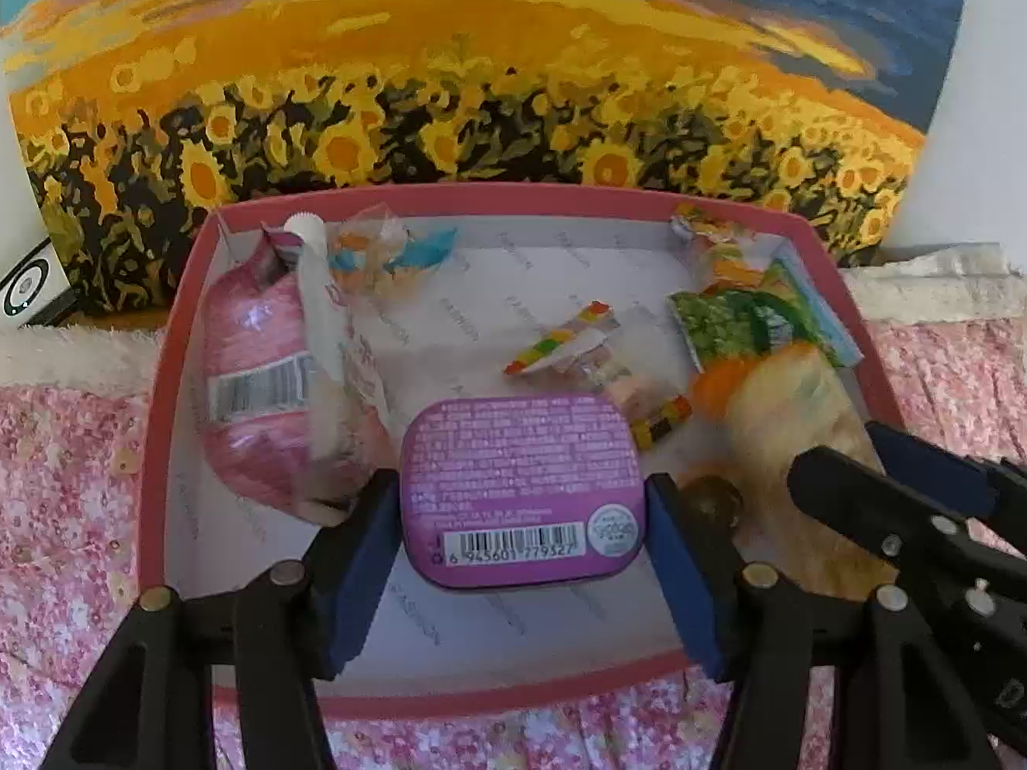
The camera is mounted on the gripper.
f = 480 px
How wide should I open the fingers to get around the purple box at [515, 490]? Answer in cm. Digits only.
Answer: 5.6
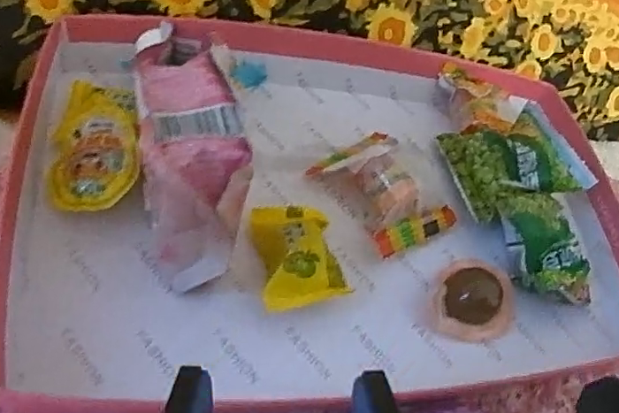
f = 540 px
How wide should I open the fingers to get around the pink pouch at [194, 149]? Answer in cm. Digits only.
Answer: 3.0
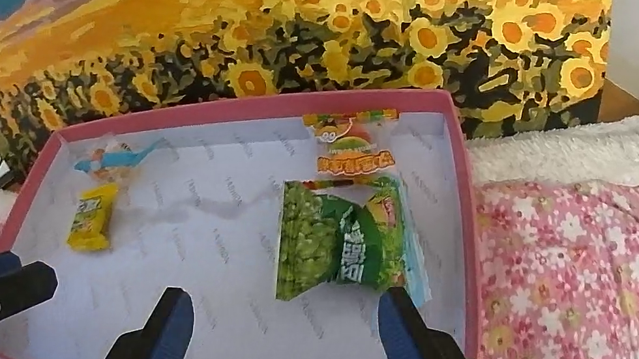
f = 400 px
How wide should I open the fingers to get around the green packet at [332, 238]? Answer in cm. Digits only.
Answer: 5.5
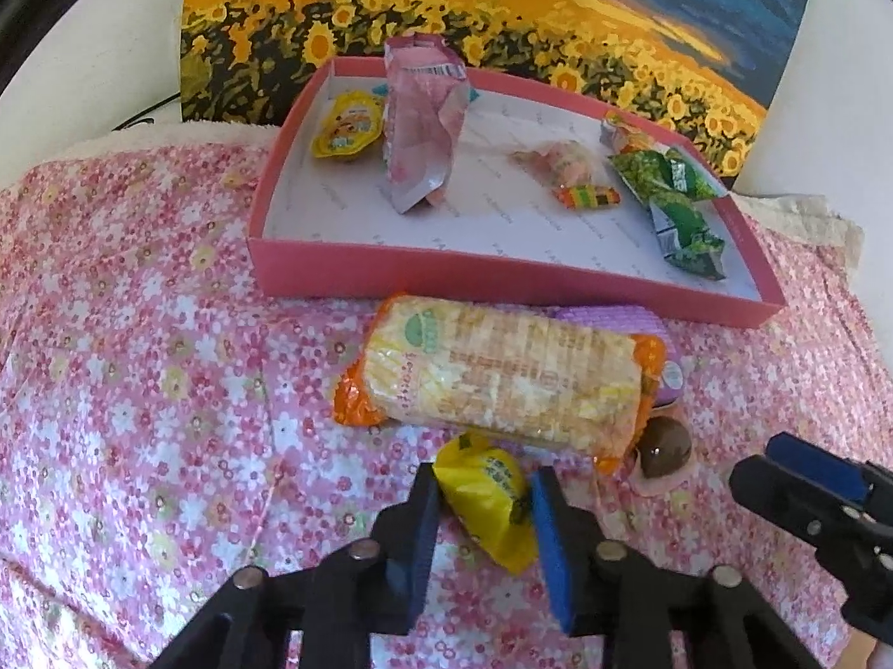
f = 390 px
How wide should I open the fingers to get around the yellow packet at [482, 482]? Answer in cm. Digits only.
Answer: 2.3
